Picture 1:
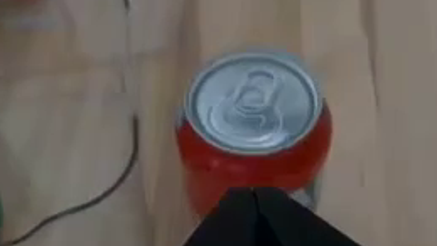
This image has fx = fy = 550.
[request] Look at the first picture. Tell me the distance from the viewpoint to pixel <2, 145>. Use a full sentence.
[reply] Looking through the camera, pixel <2, 145> is about 363 millimetres away.
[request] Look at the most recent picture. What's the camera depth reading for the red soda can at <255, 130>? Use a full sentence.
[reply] Seen from the camera, the red soda can at <255, 130> lies at a depth of 208 millimetres.
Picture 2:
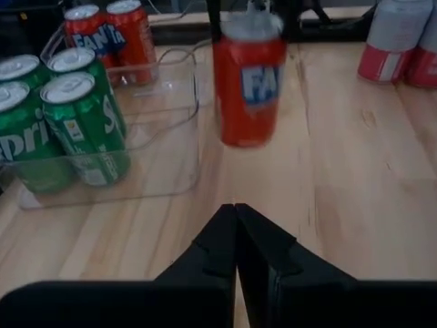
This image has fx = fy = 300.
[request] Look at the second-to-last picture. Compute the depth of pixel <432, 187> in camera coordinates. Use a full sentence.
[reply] The photo places pixel <432, 187> at a depth of 326 millimetres.
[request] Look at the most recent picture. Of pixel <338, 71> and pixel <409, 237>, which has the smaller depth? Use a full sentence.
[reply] Comparing pixel <338, 71> and pixel <409, 237>, the smaller distance from the camera belongs to pixel <409, 237>.
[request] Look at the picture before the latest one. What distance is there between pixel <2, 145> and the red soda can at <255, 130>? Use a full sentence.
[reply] As the crow flies, pixel <2, 145> to the red soda can at <255, 130> is 223 millimetres.
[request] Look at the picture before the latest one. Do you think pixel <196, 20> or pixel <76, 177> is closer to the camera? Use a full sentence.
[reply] Of pixel <196, 20> and pixel <76, 177>, nearest the camera position is pixel <76, 177>.
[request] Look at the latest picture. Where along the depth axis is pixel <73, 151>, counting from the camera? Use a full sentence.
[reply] The z-distance from the camera to pixel <73, 151> is 304 millimetres.
